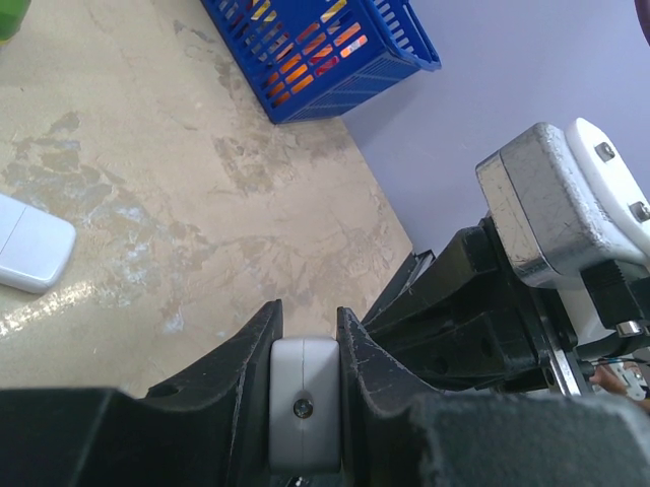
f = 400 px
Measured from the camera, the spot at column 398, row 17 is 0.667 m away.
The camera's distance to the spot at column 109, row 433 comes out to 0.036 m.
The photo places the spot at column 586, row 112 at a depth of 0.634 m.
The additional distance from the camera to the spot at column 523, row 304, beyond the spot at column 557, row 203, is 0.048 m.
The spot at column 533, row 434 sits 0.031 m from the camera.
